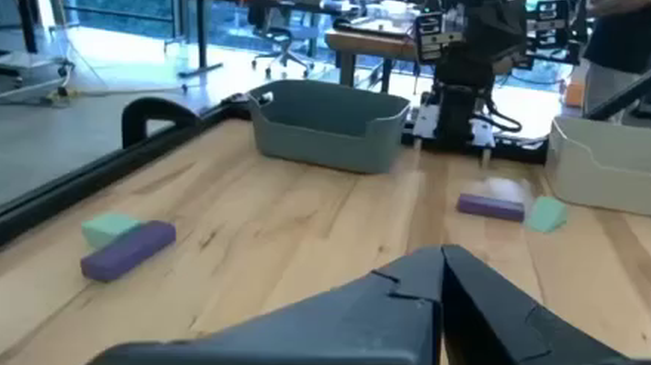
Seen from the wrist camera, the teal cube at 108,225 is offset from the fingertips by twenty-five centimetres to the left.
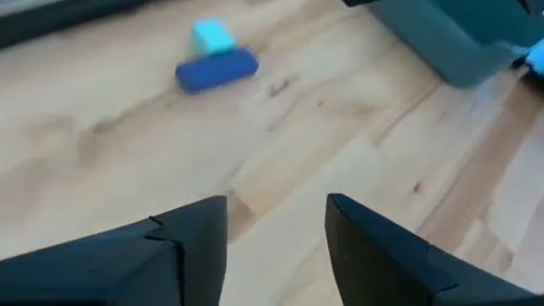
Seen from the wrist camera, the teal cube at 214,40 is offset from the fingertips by three centimetres to the left.
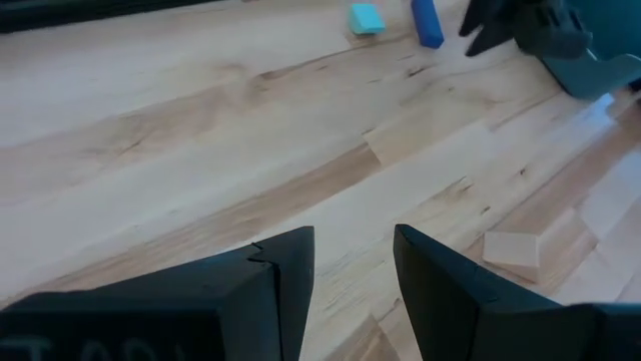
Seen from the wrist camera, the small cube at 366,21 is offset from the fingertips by three centimetres to the right.
